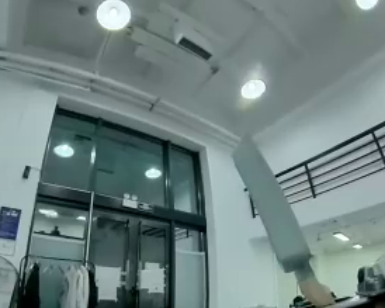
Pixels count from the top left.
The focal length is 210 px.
ok so the point at (x=127, y=214) and the point at (x=232, y=197), which one is further away from the camera in this shot
Tell me briefly.
Answer:
The more distant is the point at (x=232, y=197).
I'm wondering how far the point at (x=306, y=184) is from the point at (x=232, y=197). [cm] Tell me briefly.
Answer:
Roughly 185 centimeters.
How far into the scene is the point at (x=306, y=184), counting from the camera (cm)? Tell me briefly.
Answer:
It's 514 centimeters away.
Tell me the distance from the viewpoint to the point at (x=152, y=106). [cm] Tell me briefly.
Answer:
I'd say 505 centimeters.
Work out how far the point at (x=152, y=106) is from the point at (x=314, y=232). [cm] Tell me briefly.
Answer:
Looks like 485 centimeters.
How far back from the lens is the point at (x=314, y=232) (cm)? Tell me briefly.
Answer:
507 centimeters or so.
The point at (x=20, y=142) vs the point at (x=217, y=158), which is nearer the lens? Tell me briefly.
Answer:
The closer one is the point at (x=20, y=142).
